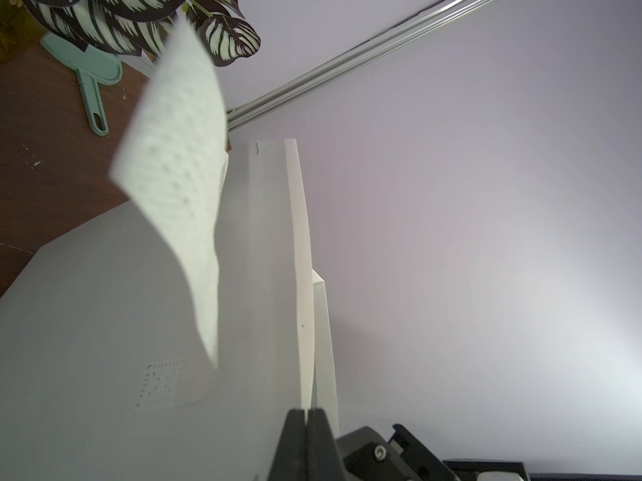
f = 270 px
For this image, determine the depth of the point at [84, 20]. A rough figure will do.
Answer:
roughly 0.18 metres
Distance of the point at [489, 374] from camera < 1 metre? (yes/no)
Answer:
yes
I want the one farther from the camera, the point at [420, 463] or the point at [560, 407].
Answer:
the point at [560, 407]
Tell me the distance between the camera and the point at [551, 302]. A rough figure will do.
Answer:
roughly 0.56 metres
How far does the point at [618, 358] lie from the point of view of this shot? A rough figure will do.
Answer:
roughly 0.52 metres
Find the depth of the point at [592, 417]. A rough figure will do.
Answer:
roughly 0.52 metres
